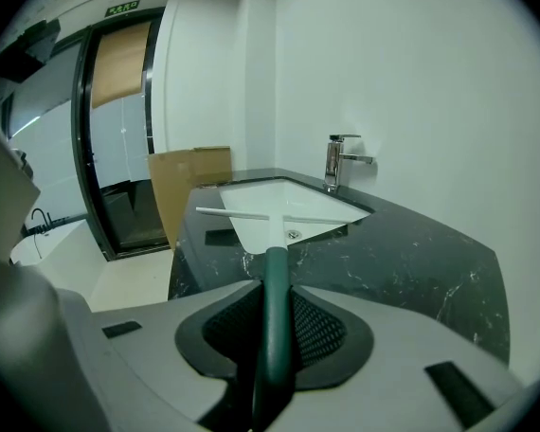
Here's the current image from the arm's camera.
the spot at (x=168, y=108) camera depth - 73.3 cm.
the spot at (x=301, y=113)–the spot at (x=216, y=107) distance - 69.4 cm.
depth reading for the spot at (x=216, y=107) - 86.7 cm.
the spot at (x=324, y=117) depth from viewpoint - 46.3 cm.
viewer distance to the spot at (x=218, y=114) - 89.5 cm.
foreground pick, the spot at (x=372, y=164) vs the spot at (x=301, y=113) - The spot at (x=372, y=164).
